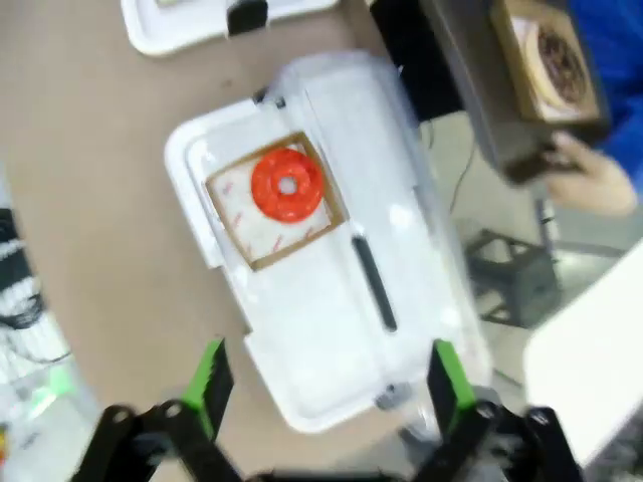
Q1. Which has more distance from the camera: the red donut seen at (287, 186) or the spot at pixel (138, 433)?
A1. red donut seen at (287, 186)

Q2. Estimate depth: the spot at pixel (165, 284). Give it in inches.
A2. 17.4

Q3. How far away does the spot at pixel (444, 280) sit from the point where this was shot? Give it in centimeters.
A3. 53.3

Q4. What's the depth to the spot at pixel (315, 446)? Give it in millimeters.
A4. 511

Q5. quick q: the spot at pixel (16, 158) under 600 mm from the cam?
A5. Yes.

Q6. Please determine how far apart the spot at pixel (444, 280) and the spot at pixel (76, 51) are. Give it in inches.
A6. 25.3

